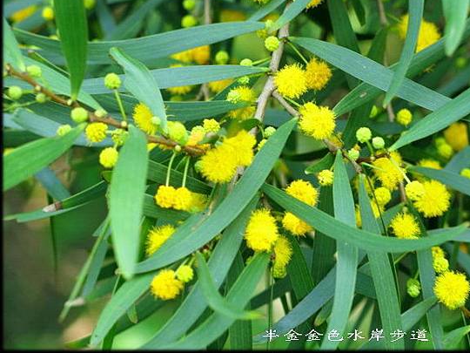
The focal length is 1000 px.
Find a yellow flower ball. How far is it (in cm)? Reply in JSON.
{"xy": [261, 230], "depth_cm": 27.9}
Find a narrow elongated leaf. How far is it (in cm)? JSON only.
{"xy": [351, 231], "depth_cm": 27.4}
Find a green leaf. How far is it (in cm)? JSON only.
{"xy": [149, 42], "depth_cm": 31.1}
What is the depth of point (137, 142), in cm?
26.4
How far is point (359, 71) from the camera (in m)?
0.308
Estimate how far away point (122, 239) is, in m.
0.240
